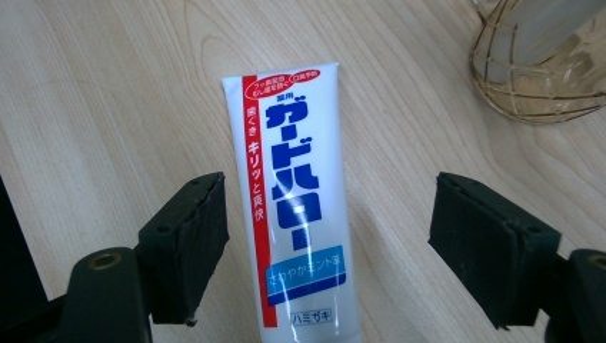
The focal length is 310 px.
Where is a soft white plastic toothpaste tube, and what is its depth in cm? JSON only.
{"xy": [283, 103], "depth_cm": 14.8}
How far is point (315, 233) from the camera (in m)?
0.122
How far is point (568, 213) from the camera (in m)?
0.156
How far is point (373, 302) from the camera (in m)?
0.146
